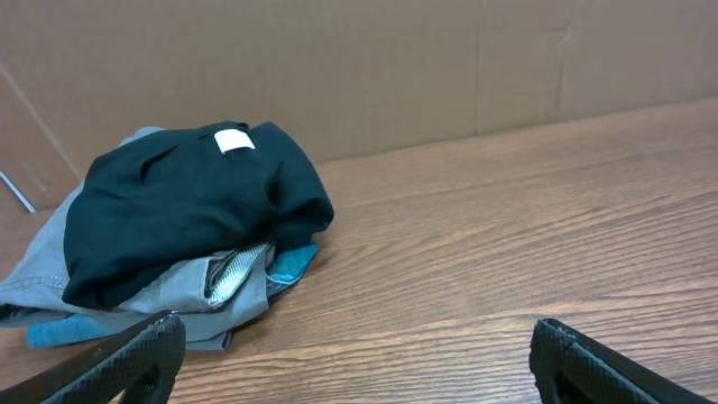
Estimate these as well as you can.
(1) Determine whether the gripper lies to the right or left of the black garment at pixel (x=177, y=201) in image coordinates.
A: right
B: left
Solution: A
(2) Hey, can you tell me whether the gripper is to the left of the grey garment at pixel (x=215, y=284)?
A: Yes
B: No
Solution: B
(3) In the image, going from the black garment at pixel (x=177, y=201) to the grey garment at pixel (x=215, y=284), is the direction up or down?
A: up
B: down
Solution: B
